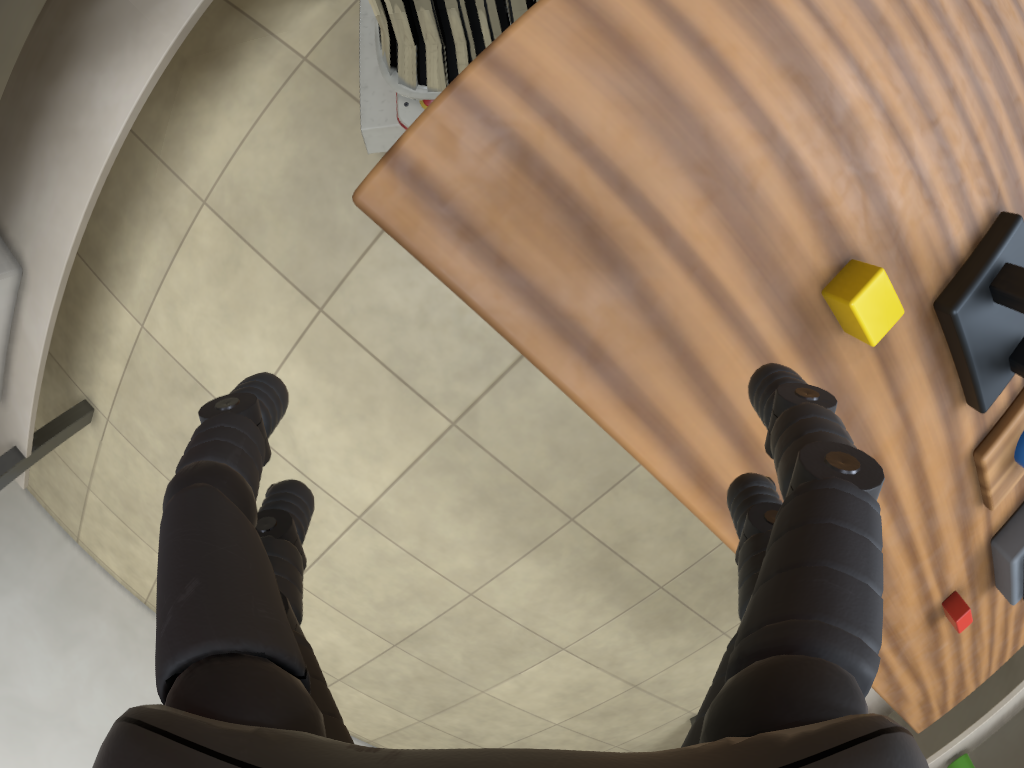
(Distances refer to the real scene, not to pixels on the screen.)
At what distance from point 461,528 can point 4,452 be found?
1.576 m

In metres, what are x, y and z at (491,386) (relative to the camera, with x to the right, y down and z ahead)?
(-0.051, 0.006, 1.195)

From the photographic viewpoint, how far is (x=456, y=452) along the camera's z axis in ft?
4.163

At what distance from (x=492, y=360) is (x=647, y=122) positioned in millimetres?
924

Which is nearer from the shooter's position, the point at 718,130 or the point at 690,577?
the point at 718,130

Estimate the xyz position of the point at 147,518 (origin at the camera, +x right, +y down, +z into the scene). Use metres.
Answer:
(-1.403, 0.518, 1.427)

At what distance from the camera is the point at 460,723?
6.021ft

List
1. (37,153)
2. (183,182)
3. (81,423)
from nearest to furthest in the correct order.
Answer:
1. (37,153)
2. (183,182)
3. (81,423)

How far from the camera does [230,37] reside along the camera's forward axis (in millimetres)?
847

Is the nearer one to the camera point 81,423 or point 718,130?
point 718,130

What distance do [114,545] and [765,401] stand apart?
238.7 centimetres

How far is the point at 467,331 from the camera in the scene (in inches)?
44.99

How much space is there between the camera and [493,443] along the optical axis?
1.256 meters

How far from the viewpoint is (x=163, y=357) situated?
1.178 metres

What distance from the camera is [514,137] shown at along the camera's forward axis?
0.877ft

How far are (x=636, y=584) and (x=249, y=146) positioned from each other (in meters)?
1.708

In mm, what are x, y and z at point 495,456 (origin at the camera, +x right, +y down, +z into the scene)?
(-44, 193, 1271)

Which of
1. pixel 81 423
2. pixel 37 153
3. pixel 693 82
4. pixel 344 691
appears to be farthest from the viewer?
pixel 344 691

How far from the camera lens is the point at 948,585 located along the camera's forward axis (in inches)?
17.01

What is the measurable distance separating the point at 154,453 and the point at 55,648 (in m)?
1.128

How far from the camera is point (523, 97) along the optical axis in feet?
0.844

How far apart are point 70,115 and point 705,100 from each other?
1167 millimetres
